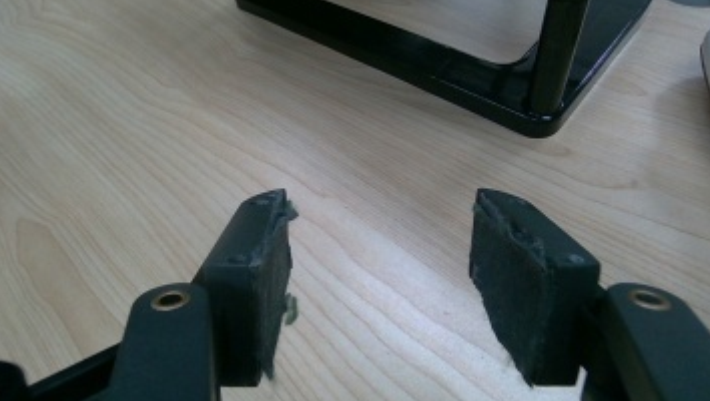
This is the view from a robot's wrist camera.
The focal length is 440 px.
Input: The point at <143, 227> to the point at <5, 269>, how far (centimetres)? A rough figure will do.
Output: About 9 cm
Input: Please identify which of the point at <143, 227> and the point at <297, 33> is nearest the camera.
Output: The point at <143, 227>
Input: Compute the depth of the point at <552, 29> in camera coordinates. Measure in centimetres. A rough figure will do.
Output: About 19 cm
Input: Distance from camera: which is greater, the point at <5, 269> or the point at <315, 343>?
Output: The point at <5, 269>
Input: How far is the point at <394, 227> from me, looking through this camera (centimetres)? A rough figure will do.
Output: About 22 cm
Input: Camera distance of the point at <462, 263> (centimetres)? A rough figure will do.
Output: About 20 cm
